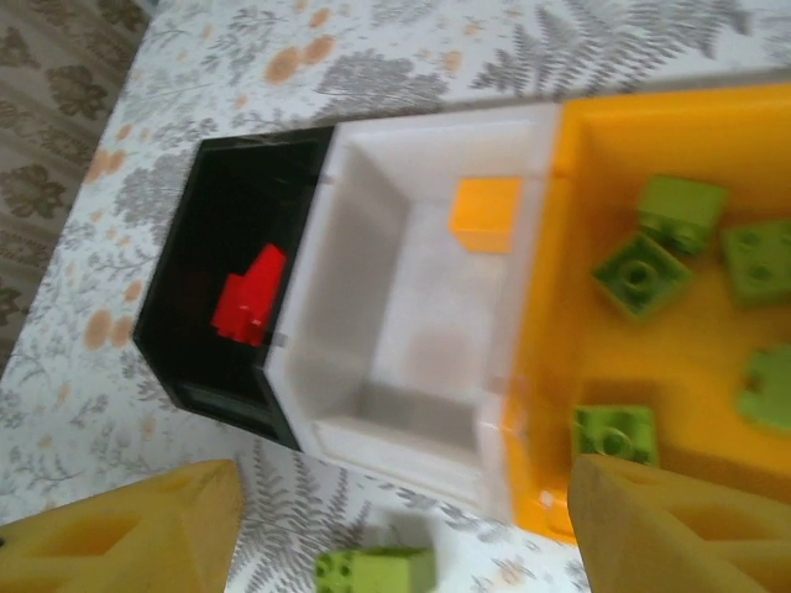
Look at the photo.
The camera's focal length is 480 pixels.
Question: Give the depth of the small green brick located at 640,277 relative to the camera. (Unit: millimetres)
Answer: About 225 millimeters

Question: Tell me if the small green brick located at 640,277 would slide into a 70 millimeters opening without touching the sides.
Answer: Yes

